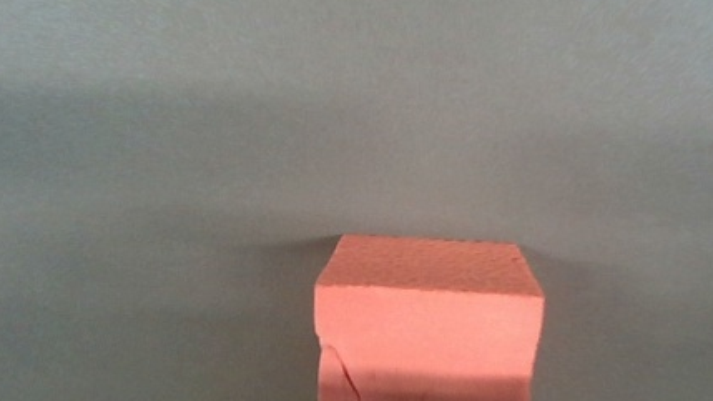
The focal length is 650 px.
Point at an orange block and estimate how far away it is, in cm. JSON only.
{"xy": [429, 325], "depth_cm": 16.8}
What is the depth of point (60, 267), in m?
0.216
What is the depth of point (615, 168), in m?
0.214
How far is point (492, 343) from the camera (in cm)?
17.0
